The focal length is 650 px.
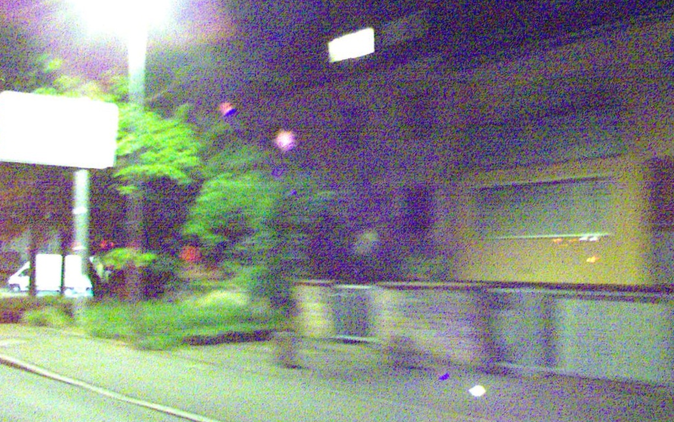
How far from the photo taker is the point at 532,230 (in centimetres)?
1575

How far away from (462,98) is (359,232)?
170 inches

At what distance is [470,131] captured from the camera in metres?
16.8

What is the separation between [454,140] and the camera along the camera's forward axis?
17047mm

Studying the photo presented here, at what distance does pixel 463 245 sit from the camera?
16791mm

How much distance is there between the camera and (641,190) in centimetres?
1377

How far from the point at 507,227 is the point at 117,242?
986 centimetres

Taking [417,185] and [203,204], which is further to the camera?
[417,185]

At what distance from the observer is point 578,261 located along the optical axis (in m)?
14.7

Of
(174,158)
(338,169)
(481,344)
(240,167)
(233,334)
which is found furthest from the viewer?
(338,169)

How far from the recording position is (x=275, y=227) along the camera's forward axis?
13.2 meters

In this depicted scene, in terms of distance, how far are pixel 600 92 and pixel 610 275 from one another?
14.5ft

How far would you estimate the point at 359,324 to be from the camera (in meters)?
11.8

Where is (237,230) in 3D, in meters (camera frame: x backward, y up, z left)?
(-14.12, -0.41, 2.14)

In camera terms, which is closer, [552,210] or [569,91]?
[552,210]

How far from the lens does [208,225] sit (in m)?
14.3

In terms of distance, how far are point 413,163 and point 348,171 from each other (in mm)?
2656

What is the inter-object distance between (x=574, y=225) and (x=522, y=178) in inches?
64.3

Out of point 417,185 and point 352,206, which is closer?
point 352,206

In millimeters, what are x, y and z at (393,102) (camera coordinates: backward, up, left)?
(-20004, 3164, -1697)

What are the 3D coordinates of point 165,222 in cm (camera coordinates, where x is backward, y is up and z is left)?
(-1533, -26, 404)

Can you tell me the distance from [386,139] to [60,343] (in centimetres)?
1186

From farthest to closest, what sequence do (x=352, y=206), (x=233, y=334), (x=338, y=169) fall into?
(x=338, y=169), (x=352, y=206), (x=233, y=334)
